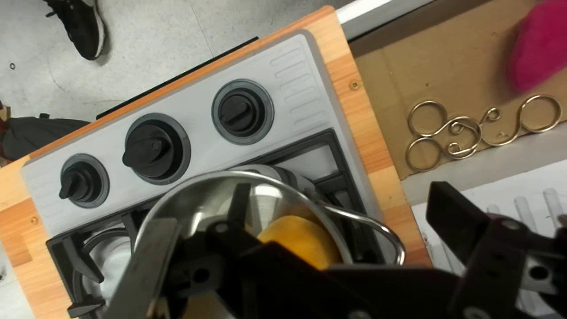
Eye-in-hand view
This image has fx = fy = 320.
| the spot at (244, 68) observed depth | 24 centimeters |
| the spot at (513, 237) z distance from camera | 10 centimeters |
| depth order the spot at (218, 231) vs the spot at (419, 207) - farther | the spot at (419, 207) |
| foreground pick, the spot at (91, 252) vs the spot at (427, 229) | the spot at (427, 229) |
